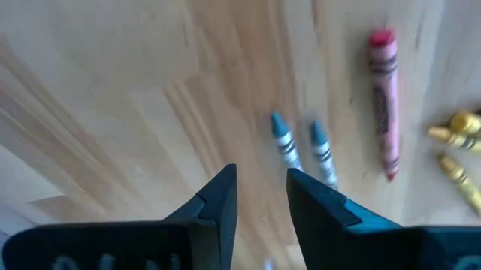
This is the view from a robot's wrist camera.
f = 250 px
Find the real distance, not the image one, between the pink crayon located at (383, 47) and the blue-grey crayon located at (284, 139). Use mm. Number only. 60
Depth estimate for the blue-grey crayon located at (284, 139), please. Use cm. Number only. 12.8
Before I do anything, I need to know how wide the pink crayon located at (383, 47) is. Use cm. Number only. 1.1
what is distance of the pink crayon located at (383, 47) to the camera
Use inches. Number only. 3.8
